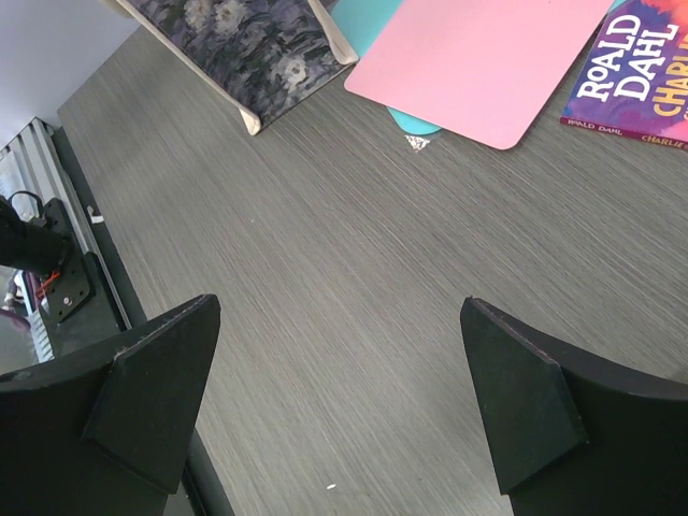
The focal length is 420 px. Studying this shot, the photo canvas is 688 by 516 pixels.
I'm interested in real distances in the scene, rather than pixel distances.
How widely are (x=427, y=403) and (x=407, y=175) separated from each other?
217 millimetres

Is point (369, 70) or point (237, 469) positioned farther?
point (369, 70)

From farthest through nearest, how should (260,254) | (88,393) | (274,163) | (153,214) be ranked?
(153,214)
(274,163)
(260,254)
(88,393)

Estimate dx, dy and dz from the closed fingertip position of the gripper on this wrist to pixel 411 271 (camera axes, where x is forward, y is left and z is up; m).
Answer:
(0.244, -0.064, 0.005)

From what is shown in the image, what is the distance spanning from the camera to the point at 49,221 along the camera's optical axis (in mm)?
609

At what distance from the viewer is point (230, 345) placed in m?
0.44

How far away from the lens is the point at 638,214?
1.099 ft

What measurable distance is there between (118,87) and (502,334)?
0.74m

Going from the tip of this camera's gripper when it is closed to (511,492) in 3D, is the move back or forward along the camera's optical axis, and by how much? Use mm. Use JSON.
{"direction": "back", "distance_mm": 45}

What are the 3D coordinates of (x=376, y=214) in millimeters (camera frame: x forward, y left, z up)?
(424, -31, 43)

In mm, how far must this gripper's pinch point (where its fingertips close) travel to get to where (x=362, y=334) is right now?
249

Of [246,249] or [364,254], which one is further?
[246,249]

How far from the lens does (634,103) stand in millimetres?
349

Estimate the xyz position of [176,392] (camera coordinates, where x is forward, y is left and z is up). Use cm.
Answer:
(11.3, 4.6, -3.7)

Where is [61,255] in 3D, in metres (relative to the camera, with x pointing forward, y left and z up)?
(0.562, 0.383, 0.003)

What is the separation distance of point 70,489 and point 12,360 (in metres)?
0.64

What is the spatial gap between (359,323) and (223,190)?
24.5cm

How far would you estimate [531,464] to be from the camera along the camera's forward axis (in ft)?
0.31

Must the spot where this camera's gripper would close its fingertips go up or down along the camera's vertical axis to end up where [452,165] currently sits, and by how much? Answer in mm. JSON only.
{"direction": "up", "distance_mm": 108}

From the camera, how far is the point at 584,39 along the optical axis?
385 millimetres

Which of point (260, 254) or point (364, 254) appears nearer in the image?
point (364, 254)

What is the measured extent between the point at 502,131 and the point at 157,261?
0.42 meters

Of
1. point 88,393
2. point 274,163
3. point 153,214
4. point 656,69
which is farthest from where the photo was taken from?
point 153,214

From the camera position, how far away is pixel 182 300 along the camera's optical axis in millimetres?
486

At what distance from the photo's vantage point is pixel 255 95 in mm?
499

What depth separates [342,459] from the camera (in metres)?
0.36

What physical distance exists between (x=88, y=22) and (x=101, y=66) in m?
0.07
